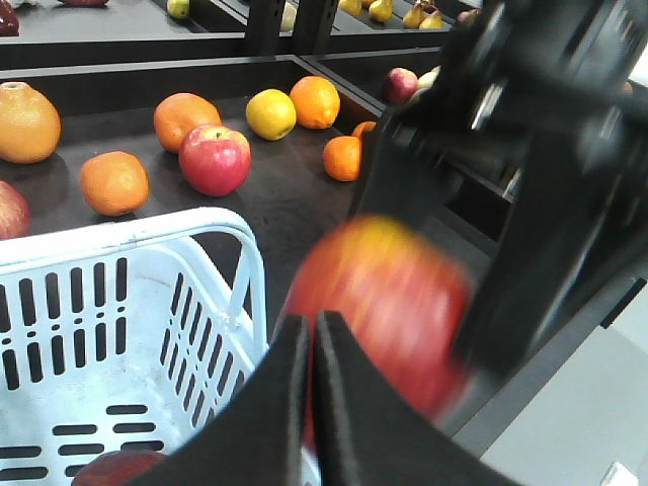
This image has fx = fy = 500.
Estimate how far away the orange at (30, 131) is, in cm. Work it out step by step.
Physical size: about 9.2 cm
Edge pixels: (30, 87), (30, 162)
Size in pixels = 162 - 87 = 75 px
Distance = focal length * physical size / size in pixels = 500 * 9.2 / 75 = 61.3 cm
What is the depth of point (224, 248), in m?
0.611
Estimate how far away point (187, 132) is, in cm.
70.0
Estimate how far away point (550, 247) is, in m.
0.146
